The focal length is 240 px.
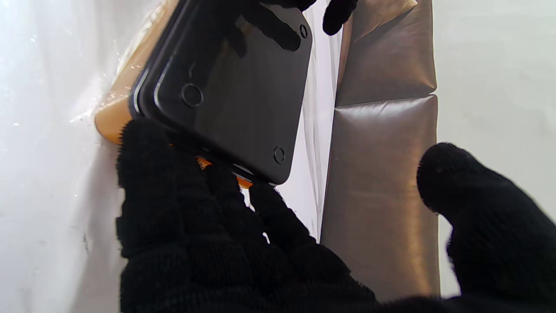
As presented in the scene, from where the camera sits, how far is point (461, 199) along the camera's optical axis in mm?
66

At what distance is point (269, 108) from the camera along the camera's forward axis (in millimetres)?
139

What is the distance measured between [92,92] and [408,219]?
410 millimetres

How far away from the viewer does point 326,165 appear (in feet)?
1.559

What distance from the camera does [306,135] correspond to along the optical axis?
40.6 cm

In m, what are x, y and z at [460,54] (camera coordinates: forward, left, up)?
(0.432, -0.338, 0.189)

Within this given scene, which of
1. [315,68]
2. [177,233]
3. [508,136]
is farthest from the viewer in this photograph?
[315,68]

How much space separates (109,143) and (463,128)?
471mm

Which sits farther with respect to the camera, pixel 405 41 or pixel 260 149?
pixel 405 41

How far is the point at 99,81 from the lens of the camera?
0.511 feet

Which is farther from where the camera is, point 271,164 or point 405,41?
point 405,41

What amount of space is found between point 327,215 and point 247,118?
35.8 centimetres

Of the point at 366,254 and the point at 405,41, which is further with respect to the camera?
the point at 405,41

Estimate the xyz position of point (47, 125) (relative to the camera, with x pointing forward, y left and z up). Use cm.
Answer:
(13.4, 13.1, 1.8)

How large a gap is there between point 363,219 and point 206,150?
0.358 meters

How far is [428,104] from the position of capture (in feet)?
1.401

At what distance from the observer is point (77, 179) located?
0.144m

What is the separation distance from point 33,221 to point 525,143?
20.55 inches

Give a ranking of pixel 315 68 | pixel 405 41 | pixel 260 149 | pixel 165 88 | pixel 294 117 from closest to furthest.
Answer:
1. pixel 165 88
2. pixel 260 149
3. pixel 294 117
4. pixel 315 68
5. pixel 405 41

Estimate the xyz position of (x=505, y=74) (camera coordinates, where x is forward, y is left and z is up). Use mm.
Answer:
(376, -368, 134)

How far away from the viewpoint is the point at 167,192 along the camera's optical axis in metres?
0.072

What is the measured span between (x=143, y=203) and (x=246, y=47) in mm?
99

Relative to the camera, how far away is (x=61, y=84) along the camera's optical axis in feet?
0.458
